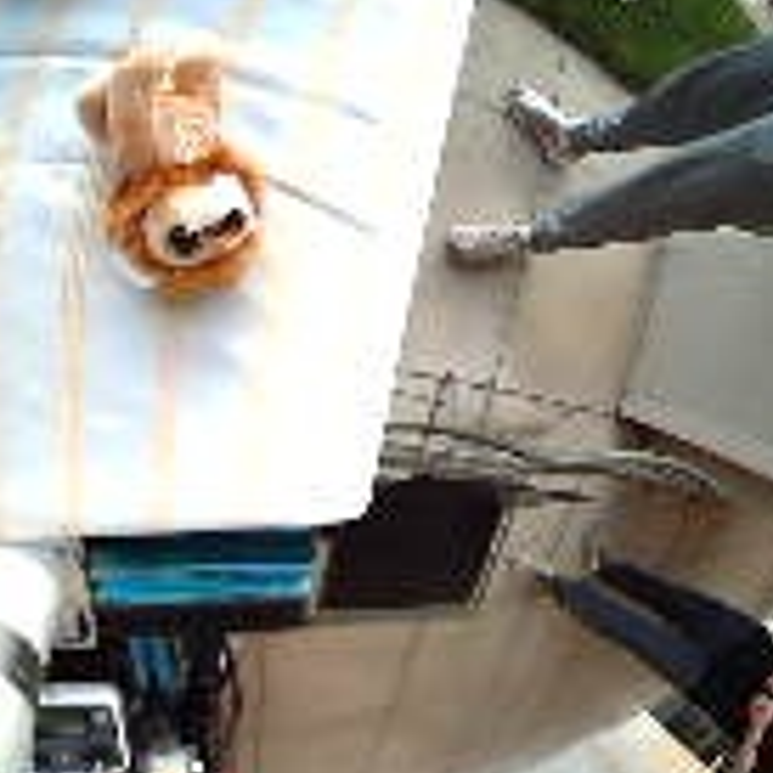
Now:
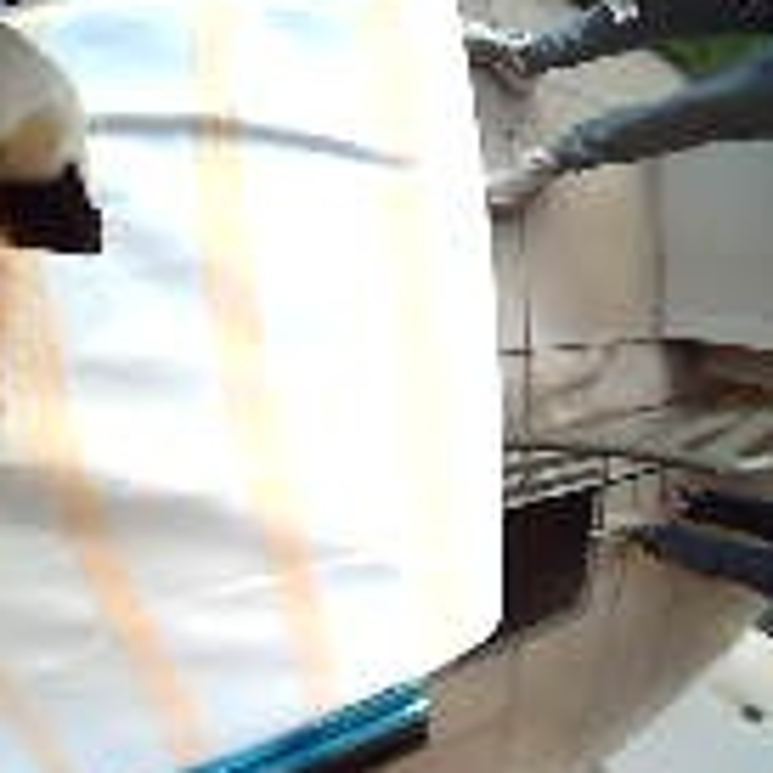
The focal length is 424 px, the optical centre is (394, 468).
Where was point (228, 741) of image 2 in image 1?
[180, 517]
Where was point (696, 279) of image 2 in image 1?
[668, 373]
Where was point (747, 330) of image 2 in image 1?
[695, 427]
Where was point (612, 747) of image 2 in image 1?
out of view
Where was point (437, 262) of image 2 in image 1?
[380, 287]
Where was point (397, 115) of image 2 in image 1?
[383, 206]
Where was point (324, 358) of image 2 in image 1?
[308, 316]
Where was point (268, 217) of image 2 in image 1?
[302, 242]
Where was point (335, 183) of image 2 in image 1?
[340, 234]
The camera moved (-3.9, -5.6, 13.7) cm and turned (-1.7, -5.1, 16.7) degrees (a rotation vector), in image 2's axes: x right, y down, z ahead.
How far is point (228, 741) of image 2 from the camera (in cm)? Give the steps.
Match in image 1: (180, 517)
Lens distortion: too large to triangulate
Estimated depth ~ 16.2 cm
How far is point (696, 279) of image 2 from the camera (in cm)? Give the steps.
Match in image 1: (668, 373)
Lens distortion: too large to triangulate
Estimated depth ~ 113.1 cm
